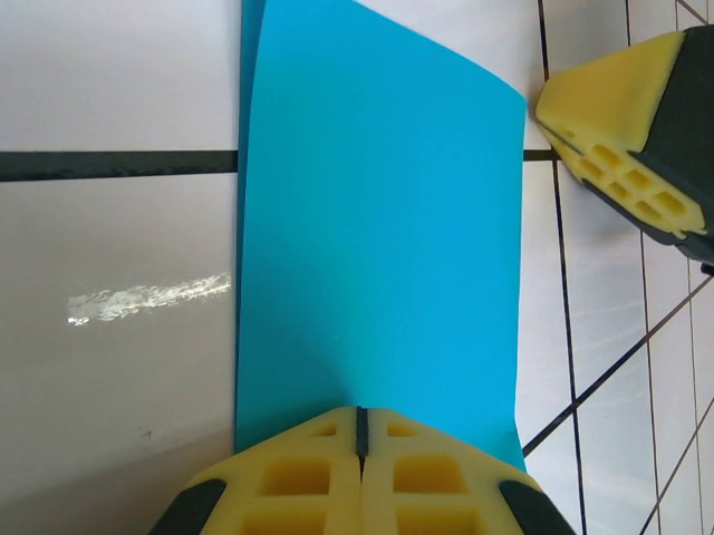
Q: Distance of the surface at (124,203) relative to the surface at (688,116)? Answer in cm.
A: about 14.0 centimetres
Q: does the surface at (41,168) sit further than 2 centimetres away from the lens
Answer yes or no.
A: yes
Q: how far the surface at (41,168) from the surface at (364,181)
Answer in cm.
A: about 6.1 centimetres
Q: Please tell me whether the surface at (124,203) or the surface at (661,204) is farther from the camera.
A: the surface at (661,204)
